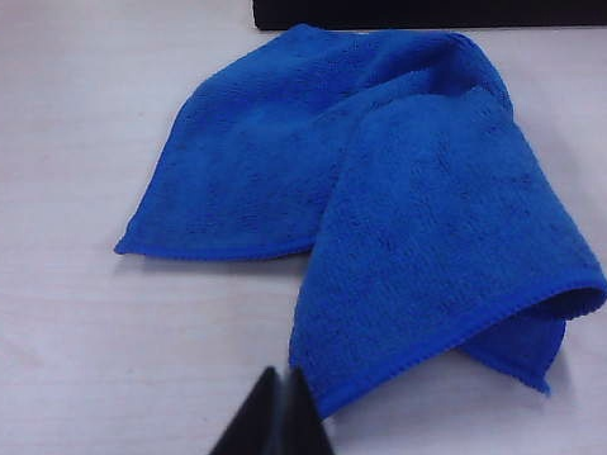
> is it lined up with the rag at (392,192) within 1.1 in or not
no
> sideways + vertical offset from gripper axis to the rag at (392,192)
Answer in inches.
You'd move 1.1 in to the right and 1.5 in down.
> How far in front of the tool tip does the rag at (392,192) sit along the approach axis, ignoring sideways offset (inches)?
Roughly 4.1 in ahead of the tips.
